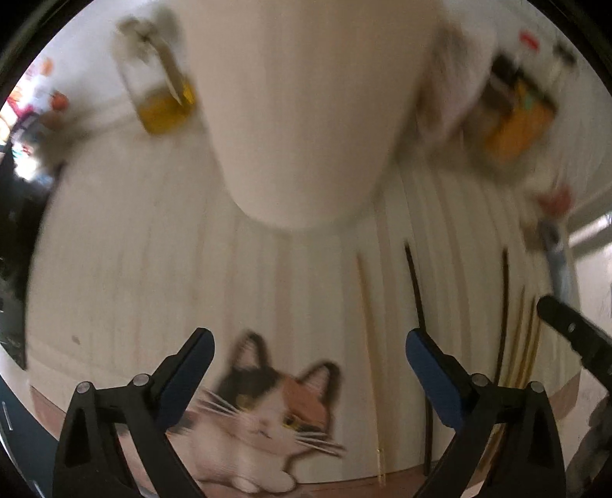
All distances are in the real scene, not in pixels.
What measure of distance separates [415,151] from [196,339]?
0.915ft

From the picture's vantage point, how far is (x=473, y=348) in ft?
0.556

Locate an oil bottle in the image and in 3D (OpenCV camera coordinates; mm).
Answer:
(160, 91), at (-168, -185, 191)

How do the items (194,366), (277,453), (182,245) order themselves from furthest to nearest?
(182,245) → (277,453) → (194,366)

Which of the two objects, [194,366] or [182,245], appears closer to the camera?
[194,366]

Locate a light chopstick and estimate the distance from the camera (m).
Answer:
[369, 347], 0.171 m

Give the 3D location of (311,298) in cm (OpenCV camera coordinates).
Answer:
(0.5, 3.9, 18.4)

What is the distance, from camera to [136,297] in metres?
0.177

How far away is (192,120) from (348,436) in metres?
0.382

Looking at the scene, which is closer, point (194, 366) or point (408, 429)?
point (194, 366)

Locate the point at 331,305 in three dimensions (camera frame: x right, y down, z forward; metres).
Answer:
(0.020, 0.044, 0.182)

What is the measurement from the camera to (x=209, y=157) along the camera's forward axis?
230 mm

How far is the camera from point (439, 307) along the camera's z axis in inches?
7.21

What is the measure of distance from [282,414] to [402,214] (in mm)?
204

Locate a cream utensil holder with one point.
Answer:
[307, 114]

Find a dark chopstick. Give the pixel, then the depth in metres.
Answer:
(417, 308), 0.183 metres

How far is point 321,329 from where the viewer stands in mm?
175

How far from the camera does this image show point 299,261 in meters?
0.194

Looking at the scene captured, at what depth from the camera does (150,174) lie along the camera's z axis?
0.223 m

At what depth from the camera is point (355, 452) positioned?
13.7 centimetres

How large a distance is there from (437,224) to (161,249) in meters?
0.269
